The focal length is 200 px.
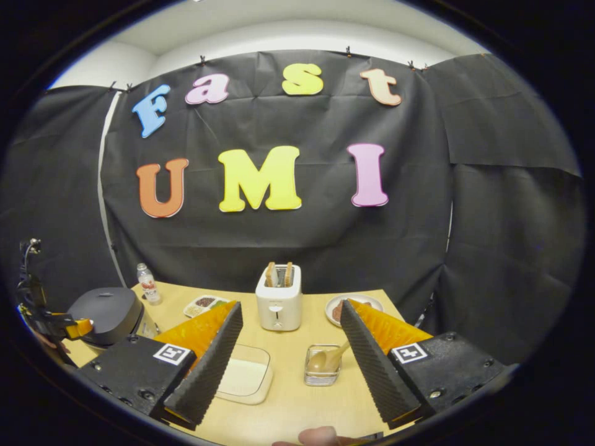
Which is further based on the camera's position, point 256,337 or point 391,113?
point 391,113

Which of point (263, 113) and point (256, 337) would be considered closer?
point (256, 337)

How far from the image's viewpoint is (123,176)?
0.674 m

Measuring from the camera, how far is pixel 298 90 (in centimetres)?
77.0

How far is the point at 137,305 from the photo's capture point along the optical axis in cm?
34.6

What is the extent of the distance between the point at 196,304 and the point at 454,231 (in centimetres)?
122.5

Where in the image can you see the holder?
(321,375)

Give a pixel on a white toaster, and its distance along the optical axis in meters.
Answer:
(278, 297), 0.486 meters

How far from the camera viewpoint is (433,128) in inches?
30.36

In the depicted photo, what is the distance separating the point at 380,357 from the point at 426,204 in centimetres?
95.2

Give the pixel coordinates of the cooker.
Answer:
(106, 313)

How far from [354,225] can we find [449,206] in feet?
1.825

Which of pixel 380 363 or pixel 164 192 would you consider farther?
pixel 164 192

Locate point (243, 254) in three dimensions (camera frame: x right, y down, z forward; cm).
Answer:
(-23.5, 15.8, 83.1)

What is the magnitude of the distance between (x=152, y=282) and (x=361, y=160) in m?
1.023

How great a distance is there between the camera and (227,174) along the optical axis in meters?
0.807

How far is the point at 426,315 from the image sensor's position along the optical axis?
2.770 feet

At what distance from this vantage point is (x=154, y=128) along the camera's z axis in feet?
2.312

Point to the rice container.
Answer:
(243, 379)

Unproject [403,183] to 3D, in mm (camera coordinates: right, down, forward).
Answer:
(485, -205, 801)

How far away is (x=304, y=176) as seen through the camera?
0.817m
